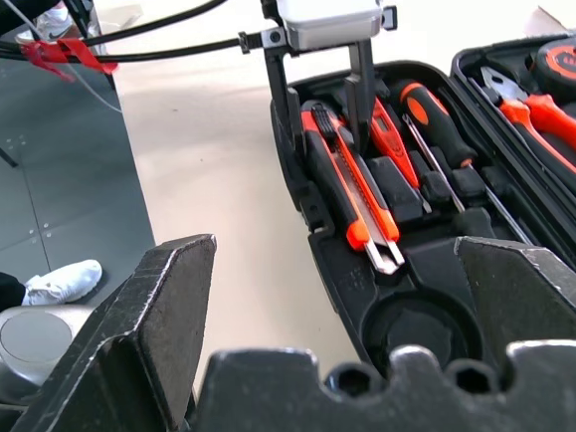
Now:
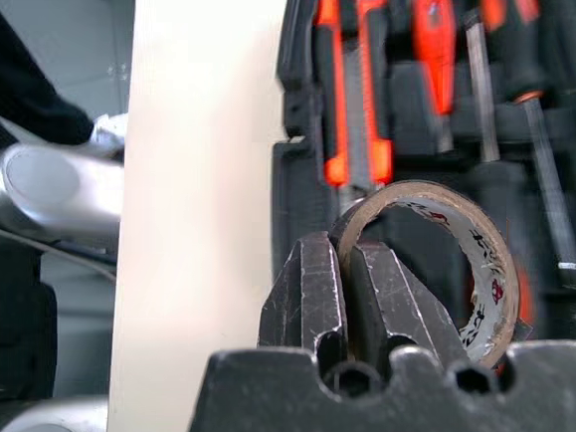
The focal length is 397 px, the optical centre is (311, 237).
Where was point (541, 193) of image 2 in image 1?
[506, 222]
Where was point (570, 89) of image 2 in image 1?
[494, 150]
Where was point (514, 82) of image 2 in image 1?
[453, 155]
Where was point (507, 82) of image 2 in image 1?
[448, 157]
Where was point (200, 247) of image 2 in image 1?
[270, 334]
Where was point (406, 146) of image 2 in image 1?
[400, 215]
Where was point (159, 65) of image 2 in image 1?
[179, 201]
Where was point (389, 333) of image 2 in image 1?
on the gripper
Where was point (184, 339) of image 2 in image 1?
hidden
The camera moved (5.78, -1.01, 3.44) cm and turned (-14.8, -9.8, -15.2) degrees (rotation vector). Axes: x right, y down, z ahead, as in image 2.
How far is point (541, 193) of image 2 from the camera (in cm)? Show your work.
Same point in image 1: (506, 222)
Lens distortion: small
With the camera's turn undone = (506, 222) rotated by (14.8, 9.8, 15.2) degrees = (617, 180)
Parallax in x = 617 − 541 = 76 px
Pixels from centre = 617 − 311 = 306 px
Depth = (focal length × move right − pixels from centre × move ahead) / parallax = (397 × 5.78 − 306 × 3.44) / 76 = (2294.66 − 1052.64) / 76 = 1242.02 / 76 = 16.3 cm
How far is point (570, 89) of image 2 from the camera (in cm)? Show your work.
Same point in image 1: (494, 150)
Lens distortion: small
With the camera's turn undone = (494, 150) rotated by (14.8, 9.8, 15.2) degrees = (640, 92)
Parallax in x = 640 − 570 = 70 px
Pixels from centre = 640 − 311 = 329 px
Depth = (focal length × move right − pixels from centre × move ahead) / parallax = (397 × 5.78 − 329 × 3.44) / 70 = (2294.66 − 1131.76) / 70 = 1162.9 / 70 = 16.6 cm
